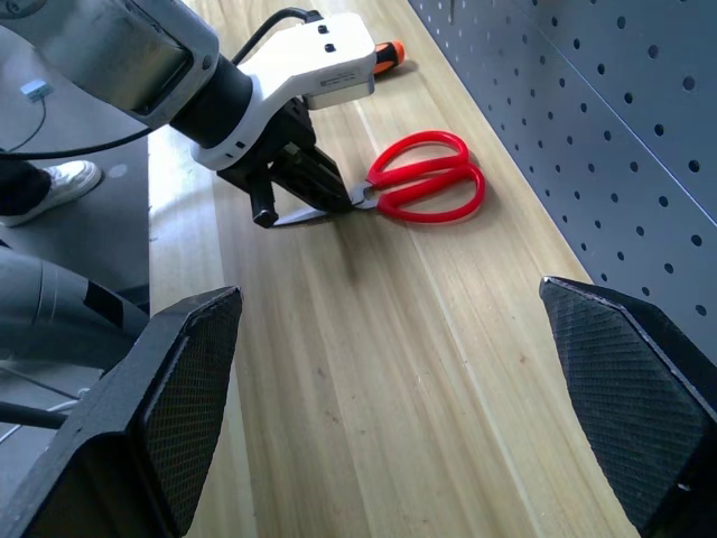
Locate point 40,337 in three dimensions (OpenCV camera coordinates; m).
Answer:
(-0.302, 0.068, 0.425)

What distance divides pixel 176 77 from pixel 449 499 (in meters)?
0.255

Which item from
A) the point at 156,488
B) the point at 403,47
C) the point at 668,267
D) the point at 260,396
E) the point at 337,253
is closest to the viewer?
the point at 156,488

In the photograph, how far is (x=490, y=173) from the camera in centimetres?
33.9

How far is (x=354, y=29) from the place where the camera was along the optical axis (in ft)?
0.815

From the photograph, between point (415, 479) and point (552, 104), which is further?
point (552, 104)

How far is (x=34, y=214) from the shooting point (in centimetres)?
121.6

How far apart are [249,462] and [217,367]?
0.601 ft

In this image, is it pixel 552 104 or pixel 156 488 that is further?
pixel 552 104

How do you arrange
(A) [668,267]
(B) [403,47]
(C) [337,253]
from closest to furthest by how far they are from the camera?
1. (A) [668,267]
2. (C) [337,253]
3. (B) [403,47]

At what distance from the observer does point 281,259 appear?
313 millimetres

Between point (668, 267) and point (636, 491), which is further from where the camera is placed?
point (668, 267)

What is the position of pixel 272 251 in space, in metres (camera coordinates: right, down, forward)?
(-0.056, -0.012, 0.317)

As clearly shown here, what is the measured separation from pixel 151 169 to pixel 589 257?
0.346m

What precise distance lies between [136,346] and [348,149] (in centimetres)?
31.7

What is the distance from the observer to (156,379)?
0.209ft

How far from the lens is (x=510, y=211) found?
0.317 meters

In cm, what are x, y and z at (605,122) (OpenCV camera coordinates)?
(13.5, -7.7, 23.3)

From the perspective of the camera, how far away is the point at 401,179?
1.121 ft

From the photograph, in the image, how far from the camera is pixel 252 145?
265mm

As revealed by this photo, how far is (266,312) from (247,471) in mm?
97

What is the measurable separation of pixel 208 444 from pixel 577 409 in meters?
0.072

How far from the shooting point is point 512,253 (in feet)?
0.979
